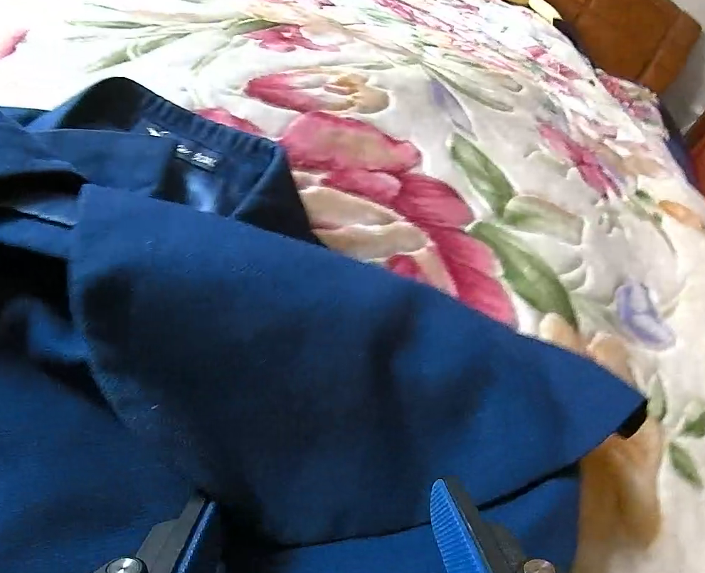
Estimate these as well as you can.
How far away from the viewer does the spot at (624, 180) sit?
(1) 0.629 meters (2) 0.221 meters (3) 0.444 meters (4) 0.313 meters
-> (1) 0.629 meters
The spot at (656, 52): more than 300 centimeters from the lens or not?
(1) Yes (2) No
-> (2) No
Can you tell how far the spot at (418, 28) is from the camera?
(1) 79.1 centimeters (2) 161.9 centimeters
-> (1) 79.1 centimeters
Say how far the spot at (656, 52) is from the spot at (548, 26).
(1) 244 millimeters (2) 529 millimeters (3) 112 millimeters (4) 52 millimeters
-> (2) 529 millimeters
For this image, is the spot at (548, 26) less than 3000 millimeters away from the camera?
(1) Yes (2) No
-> (1) Yes
